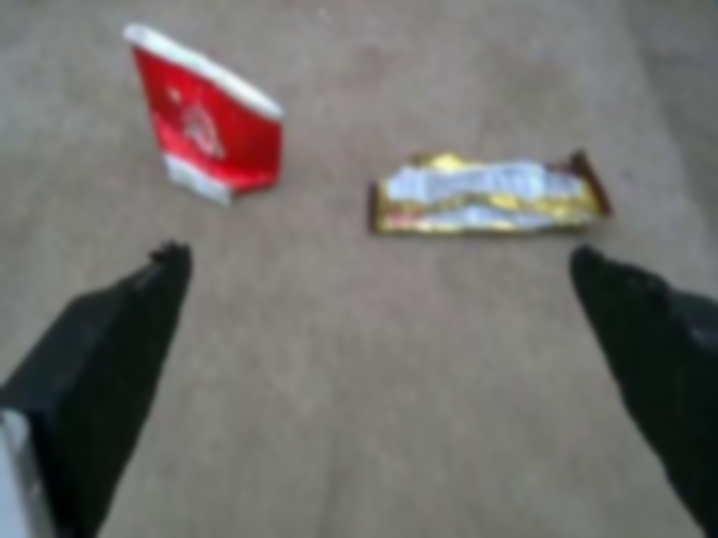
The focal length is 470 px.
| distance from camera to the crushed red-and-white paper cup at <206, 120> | 39.7 cm. |
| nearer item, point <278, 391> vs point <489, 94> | Point <278, 391>. |
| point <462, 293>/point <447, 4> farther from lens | Point <447, 4>. |
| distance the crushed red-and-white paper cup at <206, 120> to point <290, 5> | 30.8 cm. |
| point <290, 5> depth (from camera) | 64.3 cm. |
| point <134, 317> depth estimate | 9.4 cm. |
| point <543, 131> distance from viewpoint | 48.8 cm. |
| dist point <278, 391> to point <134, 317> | 23.1 cm. |
